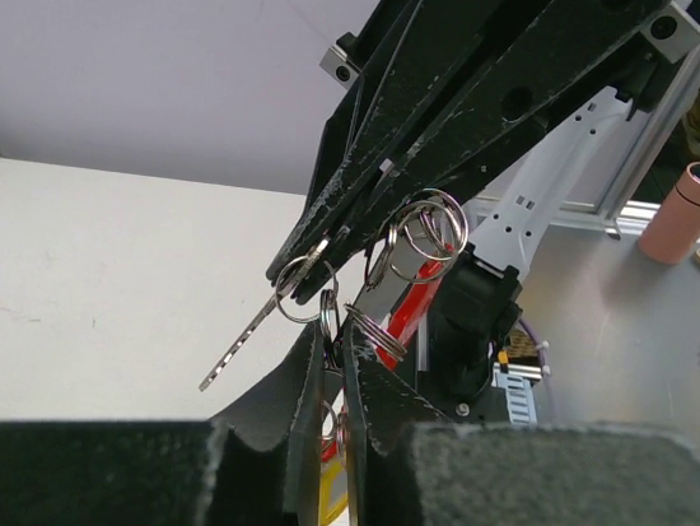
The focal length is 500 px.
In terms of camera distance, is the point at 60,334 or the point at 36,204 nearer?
the point at 60,334

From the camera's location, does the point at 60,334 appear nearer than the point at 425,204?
No

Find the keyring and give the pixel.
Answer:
[373,333]

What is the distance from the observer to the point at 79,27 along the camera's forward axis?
0.68m

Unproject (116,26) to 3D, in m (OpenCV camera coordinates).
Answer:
(-0.315, -0.319, 0.669)

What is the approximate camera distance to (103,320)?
574 millimetres

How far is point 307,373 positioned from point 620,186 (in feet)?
2.57

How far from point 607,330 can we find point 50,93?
0.86 metres

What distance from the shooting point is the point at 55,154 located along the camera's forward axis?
823mm

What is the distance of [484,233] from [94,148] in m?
0.65

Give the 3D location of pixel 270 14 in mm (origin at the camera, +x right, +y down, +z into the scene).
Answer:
(-102, -318, 643)

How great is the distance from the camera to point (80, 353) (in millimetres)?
540

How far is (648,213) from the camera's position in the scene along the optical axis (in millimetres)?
805

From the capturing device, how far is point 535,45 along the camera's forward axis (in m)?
0.13

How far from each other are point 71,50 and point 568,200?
30.28 inches

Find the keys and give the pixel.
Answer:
(260, 316)

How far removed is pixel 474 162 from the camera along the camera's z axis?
17.1cm

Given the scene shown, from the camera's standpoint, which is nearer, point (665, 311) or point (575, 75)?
point (575, 75)

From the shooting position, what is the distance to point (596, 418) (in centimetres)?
54.2
